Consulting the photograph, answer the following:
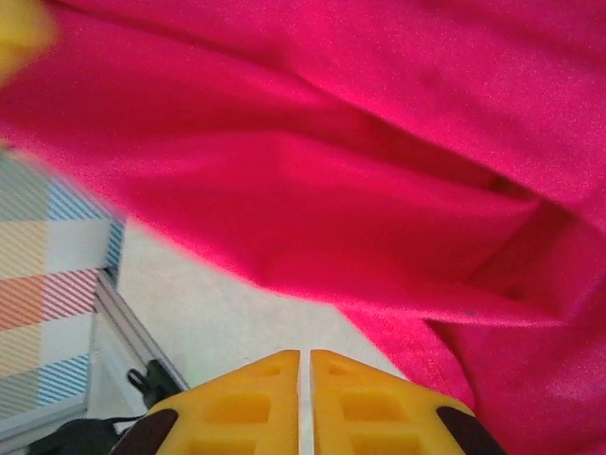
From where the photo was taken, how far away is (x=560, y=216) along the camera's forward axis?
16.9 cm

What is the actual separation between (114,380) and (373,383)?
62.1 centimetres

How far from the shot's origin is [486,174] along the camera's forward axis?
0.604 ft

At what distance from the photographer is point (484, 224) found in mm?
176

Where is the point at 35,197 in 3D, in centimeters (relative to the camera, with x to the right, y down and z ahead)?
(-35.8, -4.2, 50.1)

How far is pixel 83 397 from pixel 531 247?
0.767 metres

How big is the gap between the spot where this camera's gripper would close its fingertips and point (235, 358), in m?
0.283

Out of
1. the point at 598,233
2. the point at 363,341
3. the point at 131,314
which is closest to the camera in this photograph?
the point at 598,233

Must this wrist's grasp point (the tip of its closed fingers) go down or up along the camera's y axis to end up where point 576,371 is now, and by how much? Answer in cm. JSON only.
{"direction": "down", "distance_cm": 3.0}

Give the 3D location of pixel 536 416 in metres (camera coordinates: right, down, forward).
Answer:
(0.116, 0.092, 0.180)

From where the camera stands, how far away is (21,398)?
1.950ft

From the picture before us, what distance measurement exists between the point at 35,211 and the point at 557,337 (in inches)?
23.37

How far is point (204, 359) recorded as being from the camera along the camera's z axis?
392 mm

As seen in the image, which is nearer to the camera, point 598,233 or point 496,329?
point 598,233

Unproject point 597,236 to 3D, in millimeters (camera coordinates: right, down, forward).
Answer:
(128, 3, 157)

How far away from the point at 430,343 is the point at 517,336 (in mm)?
44

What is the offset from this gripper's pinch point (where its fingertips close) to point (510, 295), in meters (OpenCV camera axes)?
(0.102, -0.003, 0.087)

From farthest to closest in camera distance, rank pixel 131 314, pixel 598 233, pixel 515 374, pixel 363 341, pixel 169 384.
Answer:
1. pixel 131 314
2. pixel 169 384
3. pixel 363 341
4. pixel 515 374
5. pixel 598 233

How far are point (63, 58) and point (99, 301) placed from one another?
22.21 inches

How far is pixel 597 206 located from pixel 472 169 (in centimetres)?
5.3

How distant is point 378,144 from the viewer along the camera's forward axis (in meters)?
0.189

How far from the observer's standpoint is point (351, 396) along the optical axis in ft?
0.230

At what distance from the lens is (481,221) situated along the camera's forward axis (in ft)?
0.578

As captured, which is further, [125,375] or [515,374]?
[125,375]

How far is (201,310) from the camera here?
39.1 cm

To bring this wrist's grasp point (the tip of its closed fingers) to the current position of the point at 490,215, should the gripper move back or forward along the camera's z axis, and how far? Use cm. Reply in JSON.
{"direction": "forward", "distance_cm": 8.2}

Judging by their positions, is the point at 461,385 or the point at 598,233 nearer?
the point at 598,233
